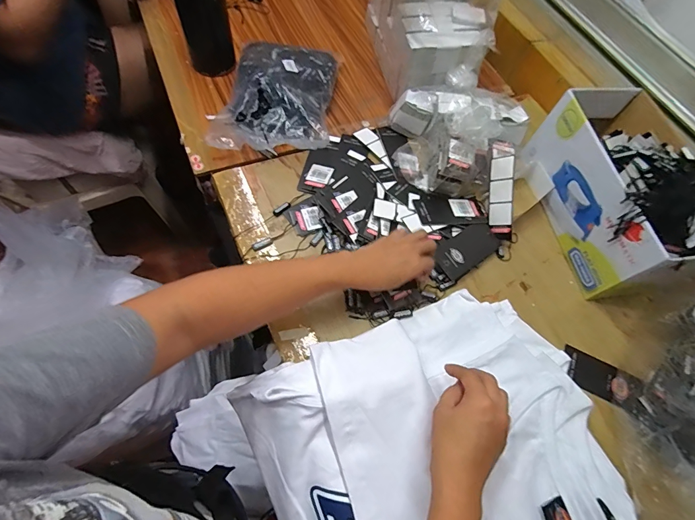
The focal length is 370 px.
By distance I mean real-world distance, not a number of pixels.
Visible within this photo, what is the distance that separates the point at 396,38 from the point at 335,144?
0.205 m

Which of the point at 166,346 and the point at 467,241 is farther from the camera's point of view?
the point at 467,241

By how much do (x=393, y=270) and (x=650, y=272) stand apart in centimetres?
31.0

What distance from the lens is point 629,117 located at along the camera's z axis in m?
0.566

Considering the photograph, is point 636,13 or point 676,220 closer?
point 676,220

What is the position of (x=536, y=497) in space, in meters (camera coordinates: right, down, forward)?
(0.203, 0.255, 0.399)

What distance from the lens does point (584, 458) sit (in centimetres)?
41.7

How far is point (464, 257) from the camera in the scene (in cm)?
52.0

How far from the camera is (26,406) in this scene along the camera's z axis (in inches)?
7.91

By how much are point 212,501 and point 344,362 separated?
21.2 centimetres

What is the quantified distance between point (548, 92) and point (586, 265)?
36.6cm

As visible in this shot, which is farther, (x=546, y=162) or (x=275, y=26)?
(x=275, y=26)

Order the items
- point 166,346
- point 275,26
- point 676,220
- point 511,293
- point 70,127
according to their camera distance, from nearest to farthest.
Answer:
point 166,346 < point 676,220 < point 511,293 < point 275,26 < point 70,127

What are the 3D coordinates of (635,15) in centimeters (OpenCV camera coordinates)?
(45.9, -38.9, 59.2)

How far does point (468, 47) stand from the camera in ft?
1.785

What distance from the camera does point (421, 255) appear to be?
453mm

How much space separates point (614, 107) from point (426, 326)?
0.453 meters

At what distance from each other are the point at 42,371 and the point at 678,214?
23.14 inches

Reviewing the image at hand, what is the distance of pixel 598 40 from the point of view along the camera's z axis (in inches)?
25.17

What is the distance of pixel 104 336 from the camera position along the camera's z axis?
0.256 m

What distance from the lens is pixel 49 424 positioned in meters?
0.211

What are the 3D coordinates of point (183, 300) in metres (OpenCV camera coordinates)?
(-0.143, 0.035, 0.325)

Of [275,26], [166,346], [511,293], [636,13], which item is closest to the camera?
[166,346]
